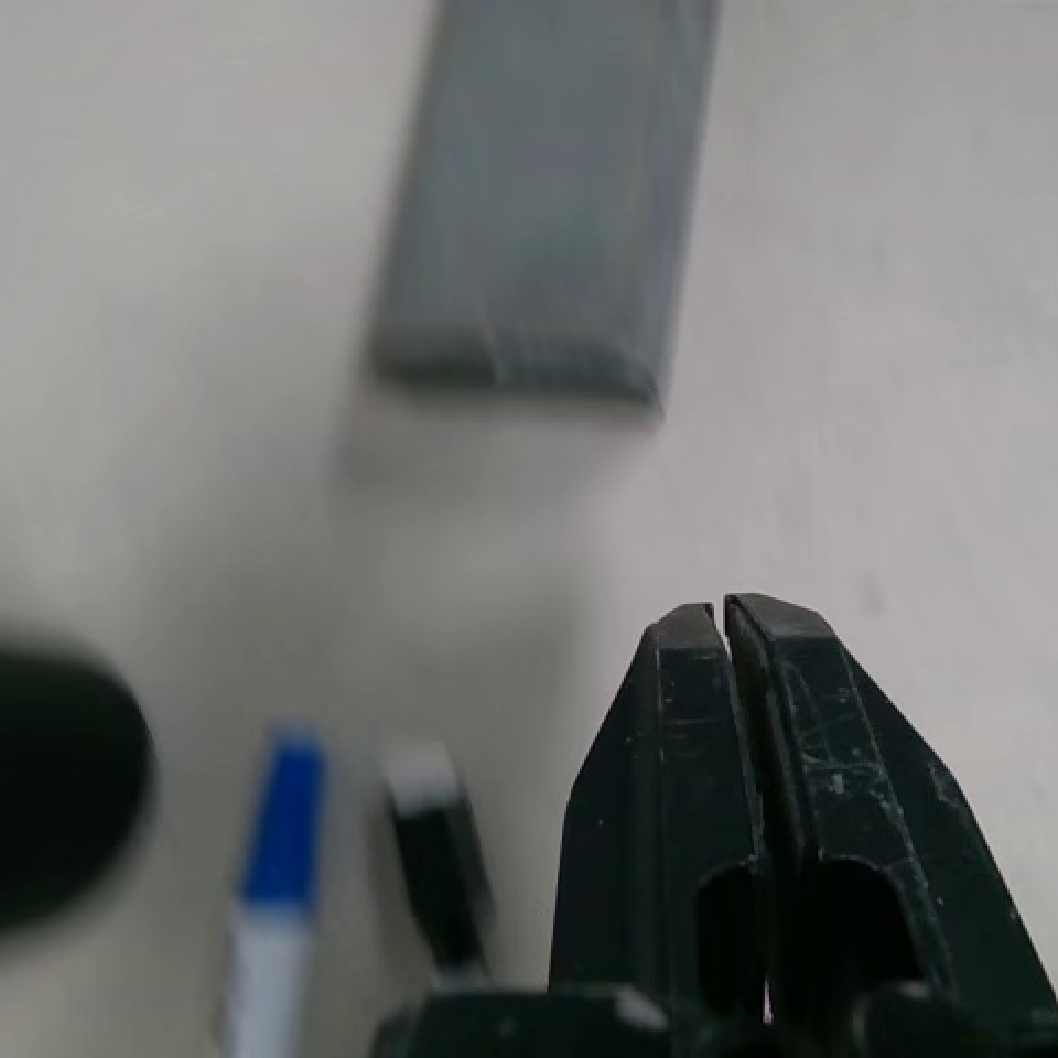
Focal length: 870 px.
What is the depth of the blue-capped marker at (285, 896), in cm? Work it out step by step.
Actual size ≈ 1.2 cm
Edge pixels: (240, 892), (315, 899)
Size in the image = √((315 − 240)² + (899 − 892)²) = 75 px
Depth = focal length × actual size / size in the image = 870 × 1.2 / 75 = 13.9 cm
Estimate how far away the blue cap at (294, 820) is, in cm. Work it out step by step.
Actual size ≈ 1.0 cm
Edge pixels: (258, 816), (317, 823)
Size in the image = √((317 − 258)² + (823 − 816)²) = 59 px
Depth = focal length × actual size / size in the image = 870 × 1.0 / 59 = 14.7 cm
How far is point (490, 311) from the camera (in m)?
0.17
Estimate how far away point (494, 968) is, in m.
0.16
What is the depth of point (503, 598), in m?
0.17
